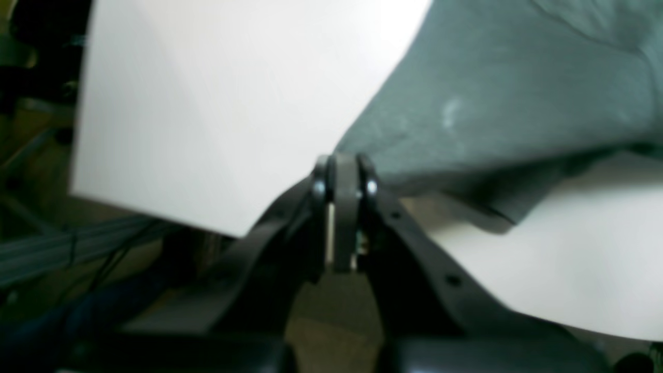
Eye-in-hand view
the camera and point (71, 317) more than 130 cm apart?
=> No
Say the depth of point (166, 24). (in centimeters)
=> 22.2
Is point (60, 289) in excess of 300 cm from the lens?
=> No
